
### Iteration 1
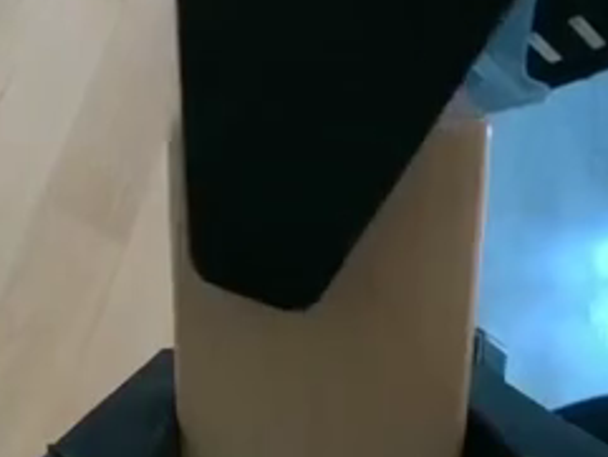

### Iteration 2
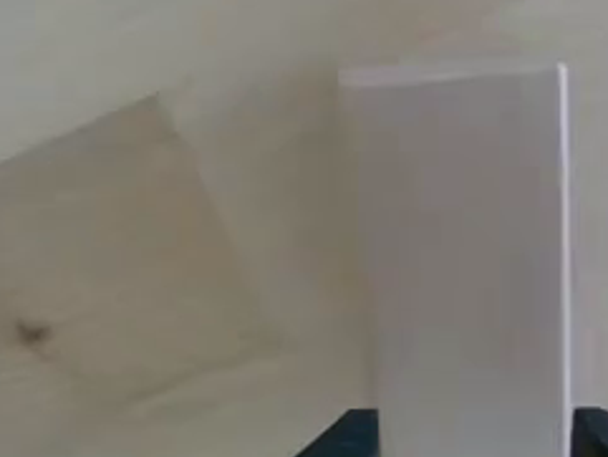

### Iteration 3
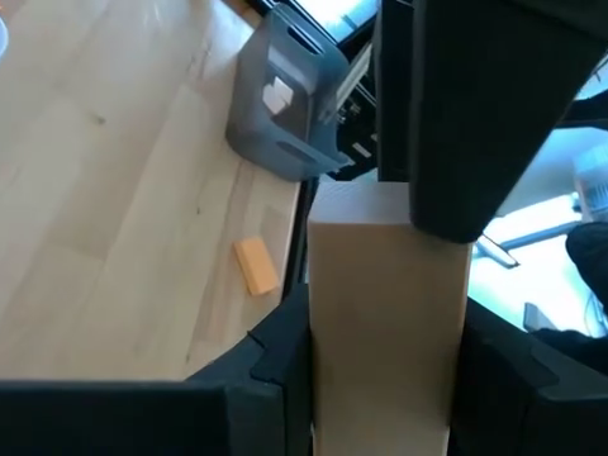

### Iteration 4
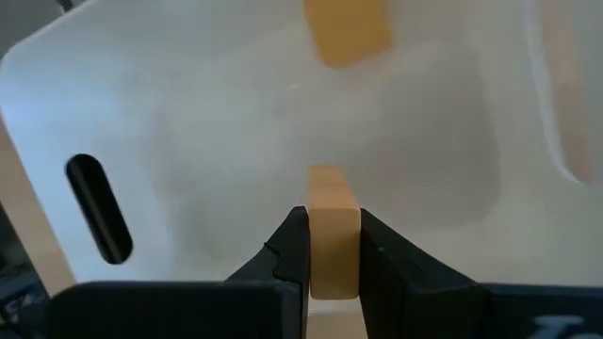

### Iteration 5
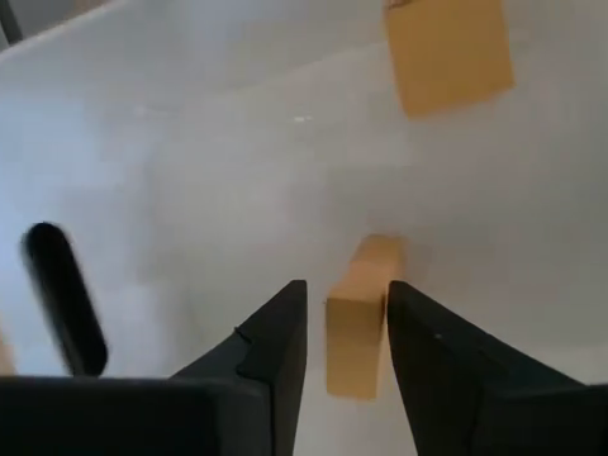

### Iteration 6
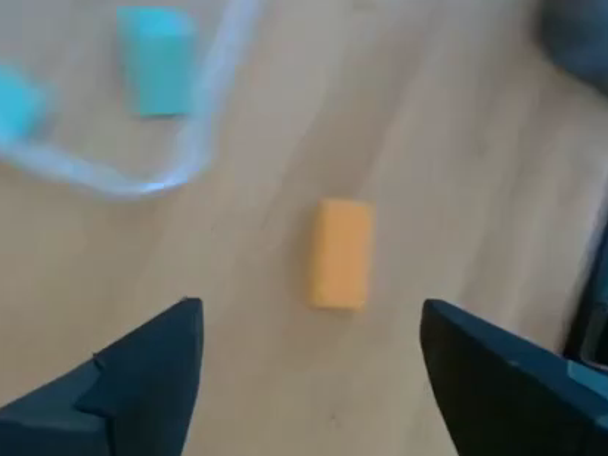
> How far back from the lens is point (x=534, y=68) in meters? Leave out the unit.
0.382
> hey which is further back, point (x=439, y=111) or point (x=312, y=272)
point (x=439, y=111)
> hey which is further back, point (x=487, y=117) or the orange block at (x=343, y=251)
point (x=487, y=117)
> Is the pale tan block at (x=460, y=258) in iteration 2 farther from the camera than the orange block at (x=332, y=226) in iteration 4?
Yep
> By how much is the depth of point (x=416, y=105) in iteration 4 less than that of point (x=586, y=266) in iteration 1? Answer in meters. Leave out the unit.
2.106
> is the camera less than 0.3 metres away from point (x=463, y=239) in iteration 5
Yep
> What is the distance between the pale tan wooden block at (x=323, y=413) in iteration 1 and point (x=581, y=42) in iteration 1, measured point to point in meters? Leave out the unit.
0.809
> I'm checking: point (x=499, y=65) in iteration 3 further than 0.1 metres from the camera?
Nope
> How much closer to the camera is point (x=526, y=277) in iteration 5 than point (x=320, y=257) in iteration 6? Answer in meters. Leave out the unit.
0.134
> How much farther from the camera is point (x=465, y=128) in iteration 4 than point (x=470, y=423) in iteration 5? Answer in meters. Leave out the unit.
0.083
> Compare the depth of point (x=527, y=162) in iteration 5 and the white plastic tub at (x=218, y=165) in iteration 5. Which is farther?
white plastic tub at (x=218, y=165) in iteration 5
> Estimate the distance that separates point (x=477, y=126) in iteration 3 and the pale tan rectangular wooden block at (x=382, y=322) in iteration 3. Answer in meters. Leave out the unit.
0.040
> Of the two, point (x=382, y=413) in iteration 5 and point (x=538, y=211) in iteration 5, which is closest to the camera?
point (x=538, y=211) in iteration 5
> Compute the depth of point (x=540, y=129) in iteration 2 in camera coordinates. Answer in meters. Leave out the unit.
0.137
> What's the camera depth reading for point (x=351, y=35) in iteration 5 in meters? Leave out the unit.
0.141
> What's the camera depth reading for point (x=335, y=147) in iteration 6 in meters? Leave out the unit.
0.302
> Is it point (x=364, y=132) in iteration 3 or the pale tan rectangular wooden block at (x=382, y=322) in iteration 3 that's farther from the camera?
point (x=364, y=132) in iteration 3
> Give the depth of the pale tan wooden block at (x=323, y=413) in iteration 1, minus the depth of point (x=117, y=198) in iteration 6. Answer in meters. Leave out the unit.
-0.160
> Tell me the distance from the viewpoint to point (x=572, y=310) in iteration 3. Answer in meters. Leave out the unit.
2.848
